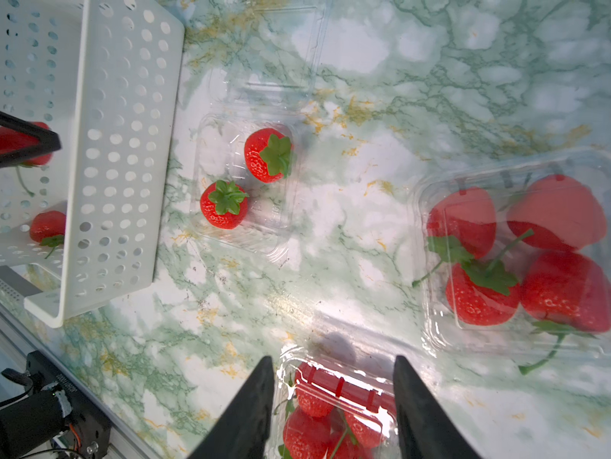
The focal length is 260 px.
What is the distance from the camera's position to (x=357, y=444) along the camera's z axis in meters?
0.18

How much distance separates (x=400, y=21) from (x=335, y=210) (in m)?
0.14

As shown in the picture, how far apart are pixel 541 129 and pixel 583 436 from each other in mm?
183

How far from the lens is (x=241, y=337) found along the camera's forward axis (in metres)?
0.27

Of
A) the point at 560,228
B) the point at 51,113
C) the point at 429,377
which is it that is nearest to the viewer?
the point at 560,228

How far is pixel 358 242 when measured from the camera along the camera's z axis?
0.669ft

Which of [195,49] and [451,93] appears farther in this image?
[195,49]

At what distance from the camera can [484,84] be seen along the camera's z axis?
0.525ft

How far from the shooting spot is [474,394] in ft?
0.57

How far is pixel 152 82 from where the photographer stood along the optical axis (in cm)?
24.3

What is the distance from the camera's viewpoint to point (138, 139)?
24.9 centimetres

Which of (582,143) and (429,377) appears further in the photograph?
(429,377)

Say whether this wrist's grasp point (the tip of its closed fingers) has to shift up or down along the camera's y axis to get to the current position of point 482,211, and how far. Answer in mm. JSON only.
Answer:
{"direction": "up", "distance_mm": 59}

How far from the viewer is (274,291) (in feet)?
0.80

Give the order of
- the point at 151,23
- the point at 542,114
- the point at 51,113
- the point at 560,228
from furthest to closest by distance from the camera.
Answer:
the point at 51,113 → the point at 151,23 → the point at 542,114 → the point at 560,228

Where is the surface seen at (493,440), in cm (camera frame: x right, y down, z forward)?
(13.1, 13.7, 17.0)

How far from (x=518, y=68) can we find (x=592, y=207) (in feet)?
0.30

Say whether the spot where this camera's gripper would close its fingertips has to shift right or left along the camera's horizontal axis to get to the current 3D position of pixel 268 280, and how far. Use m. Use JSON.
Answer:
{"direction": "left", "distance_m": 0.042}

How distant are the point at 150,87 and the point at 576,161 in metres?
0.33

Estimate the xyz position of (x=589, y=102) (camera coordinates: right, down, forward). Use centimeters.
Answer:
(17.0, -7.1, 13.7)

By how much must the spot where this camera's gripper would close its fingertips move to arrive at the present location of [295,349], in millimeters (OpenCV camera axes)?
(-16, 53, 142)

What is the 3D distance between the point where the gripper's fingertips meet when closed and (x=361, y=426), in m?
0.11

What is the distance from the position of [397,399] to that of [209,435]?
5.9cm

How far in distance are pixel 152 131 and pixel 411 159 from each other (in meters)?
0.24

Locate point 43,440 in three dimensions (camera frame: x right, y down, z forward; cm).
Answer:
(-35.9, 27.0, 39.0)

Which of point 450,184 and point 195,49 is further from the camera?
point 195,49

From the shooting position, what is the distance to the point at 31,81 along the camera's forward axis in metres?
0.32
